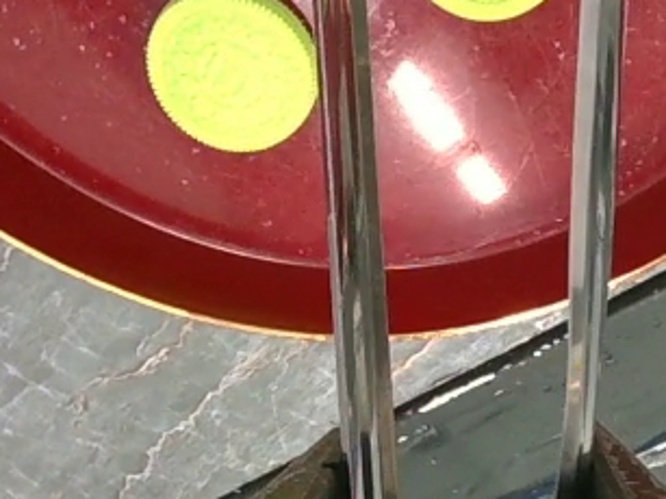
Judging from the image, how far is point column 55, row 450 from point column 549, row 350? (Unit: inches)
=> 7.6 inches
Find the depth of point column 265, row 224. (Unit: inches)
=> 10.6 inches
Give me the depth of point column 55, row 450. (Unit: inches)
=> 13.4 inches
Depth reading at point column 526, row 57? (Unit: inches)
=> 9.1 inches
